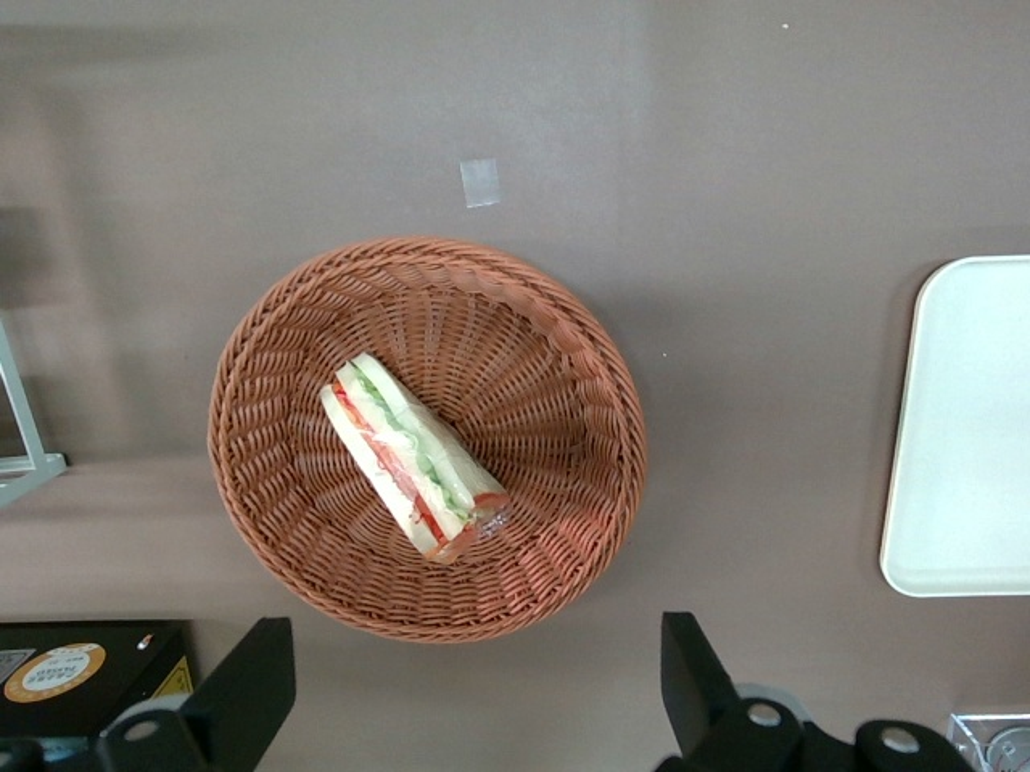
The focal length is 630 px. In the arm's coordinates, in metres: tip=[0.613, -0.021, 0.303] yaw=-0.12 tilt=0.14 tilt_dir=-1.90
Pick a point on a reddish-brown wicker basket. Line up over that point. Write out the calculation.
Reddish-brown wicker basket: at (547, 353)
Going straight down, the gripper lands at: (511, 346)
Error right in the image ≈ 0.026 m
Error up in the image ≈ -0.004 m
Image right, in the arm's axes = (cos(yaw), sin(yaw)) = (cos(-0.12), sin(-0.12)) = (0.993, -0.120)
Image up, in the arm's axes = (-sin(yaw), cos(yaw)) = (0.120, 0.993)
Move = error right × image right + error up × image up = 0.026 × (0.993, -0.120) + (-0.004) × (0.120, 0.993) = (0.025, -0.007) m
Target = tip + move = (0.613, -0.021) + (0.025, -0.007) = (0.638, -0.028) m
Distance to move = √(0.025² + (-0.007)²) = 0.026 m
Lined up before moving (within 0.02 m)? 0.026 ≥ 0.02, so no
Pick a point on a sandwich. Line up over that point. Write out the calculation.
Sandwich: at (414, 457)
Going straight down, the gripper lands at: (511, 346)
Error right in the image ≈ -0.057 m
Error up in the image ≈ -0.048 m
Image right, in the arm's axes = (cos(yaw), sin(yaw)) = (cos(-0.12), sin(-0.12)) = (0.993, -0.120)
Image up, in the arm's axes = (-sin(yaw), cos(yaw)) = (0.120, 0.993)
Move = error right × image right + error up × image up = -0.057 × (0.993, -0.120) + (-0.048) × (0.120, 0.993) = (-0.062, -0.041) m
Target = tip + move = (0.613, -0.021) + (-0.062, -0.041) = (0.551, -0.062) m
Distance to move = √((-0.062)² + (-0.041)²) = 0.074 m
Lined up before moving (within 0.02 m)? 0.074 ≥ 0.02, so no
